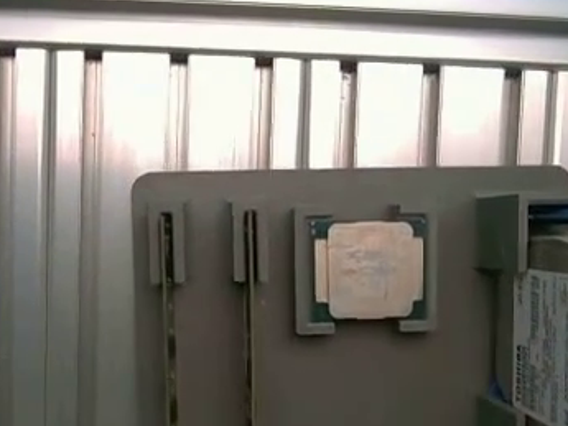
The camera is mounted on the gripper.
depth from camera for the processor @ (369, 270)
29.6 cm.
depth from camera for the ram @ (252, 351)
28.9 cm.
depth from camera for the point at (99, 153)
30.1 cm.
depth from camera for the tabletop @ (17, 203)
29.3 cm.
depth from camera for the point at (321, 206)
30.5 cm.
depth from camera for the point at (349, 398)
30.5 cm.
